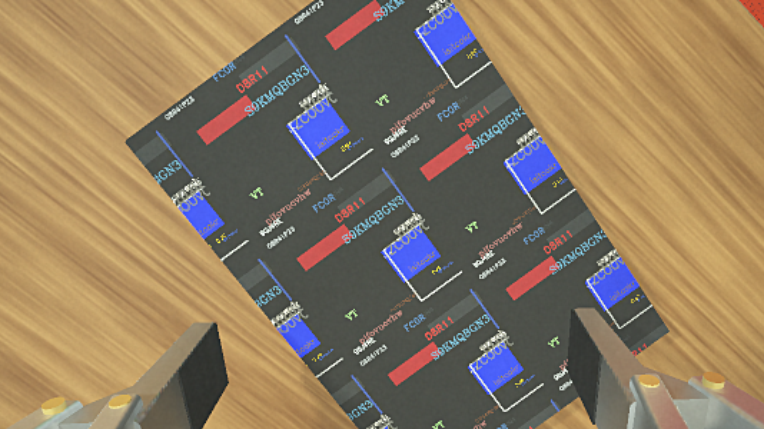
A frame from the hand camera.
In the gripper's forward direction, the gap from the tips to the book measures 3 centimeters.
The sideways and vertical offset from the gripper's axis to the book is 0 centimeters to the right and 3 centimeters up.
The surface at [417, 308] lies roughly 3 centimeters from the fingertips.
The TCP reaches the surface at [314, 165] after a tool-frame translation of 3 centimeters to the left, 5 centimeters up and 4 centimeters forward.
